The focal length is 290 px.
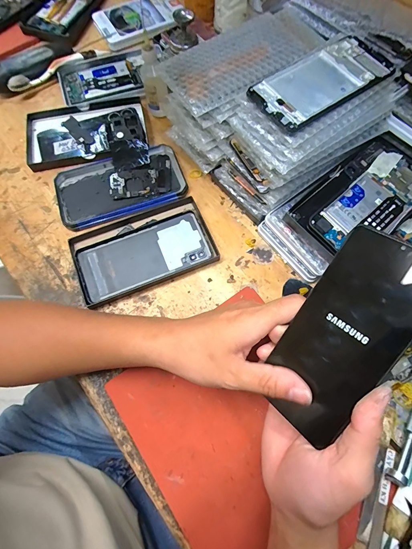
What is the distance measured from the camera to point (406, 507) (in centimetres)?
26.6

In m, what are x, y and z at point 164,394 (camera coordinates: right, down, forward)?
(-0.045, 0.130, 0.314)

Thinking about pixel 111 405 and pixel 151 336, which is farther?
pixel 111 405

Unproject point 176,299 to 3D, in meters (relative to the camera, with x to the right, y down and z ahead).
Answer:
(-0.036, 0.030, 0.357)

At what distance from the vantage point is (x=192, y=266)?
0.370m

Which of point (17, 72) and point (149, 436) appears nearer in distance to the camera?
point (149, 436)

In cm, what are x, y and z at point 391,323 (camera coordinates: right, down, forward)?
(12.8, 3.4, 20.0)

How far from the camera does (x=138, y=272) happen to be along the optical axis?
1.178 ft

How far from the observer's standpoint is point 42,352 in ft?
0.906

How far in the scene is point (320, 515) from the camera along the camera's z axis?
7.57 inches

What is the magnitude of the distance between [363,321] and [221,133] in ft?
0.839

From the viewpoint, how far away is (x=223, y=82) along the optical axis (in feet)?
1.026

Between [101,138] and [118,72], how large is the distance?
0.402ft

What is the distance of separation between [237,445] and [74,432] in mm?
246

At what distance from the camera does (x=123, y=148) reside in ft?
1.344

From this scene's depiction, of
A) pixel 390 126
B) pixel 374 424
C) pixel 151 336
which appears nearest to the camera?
pixel 374 424

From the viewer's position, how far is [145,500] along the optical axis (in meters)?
0.411

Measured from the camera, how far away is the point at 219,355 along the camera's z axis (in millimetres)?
239

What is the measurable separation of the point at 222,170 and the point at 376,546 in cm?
42.7

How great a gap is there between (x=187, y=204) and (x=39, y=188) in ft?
0.695

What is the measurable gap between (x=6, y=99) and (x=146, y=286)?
38.3 cm

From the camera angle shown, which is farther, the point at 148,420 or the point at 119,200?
the point at 119,200

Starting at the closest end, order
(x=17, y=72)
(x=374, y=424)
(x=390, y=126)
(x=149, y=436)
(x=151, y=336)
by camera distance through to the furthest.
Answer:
1. (x=374, y=424)
2. (x=151, y=336)
3. (x=149, y=436)
4. (x=390, y=126)
5. (x=17, y=72)
